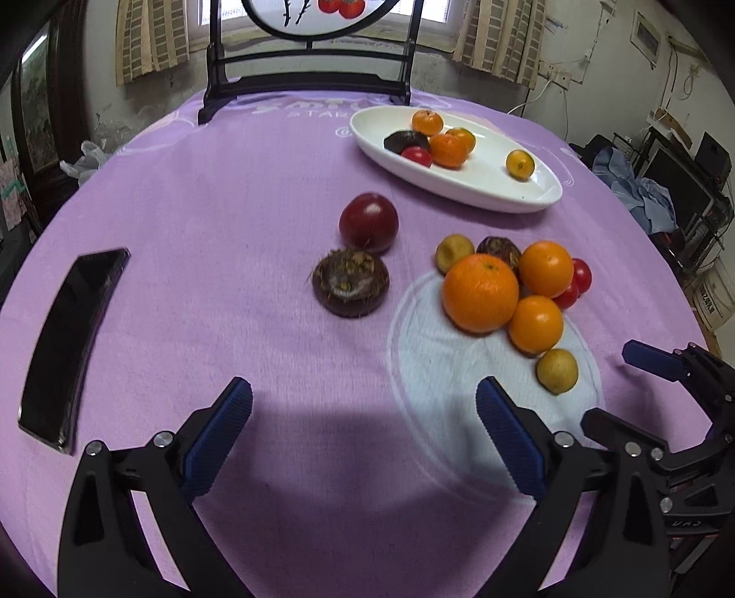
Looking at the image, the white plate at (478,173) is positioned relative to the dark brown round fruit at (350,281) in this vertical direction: up.
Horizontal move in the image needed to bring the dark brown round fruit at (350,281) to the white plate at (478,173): right.
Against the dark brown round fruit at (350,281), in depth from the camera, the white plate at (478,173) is farther.
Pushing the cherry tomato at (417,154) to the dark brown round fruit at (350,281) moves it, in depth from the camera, closer
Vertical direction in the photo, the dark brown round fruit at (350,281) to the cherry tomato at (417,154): up.
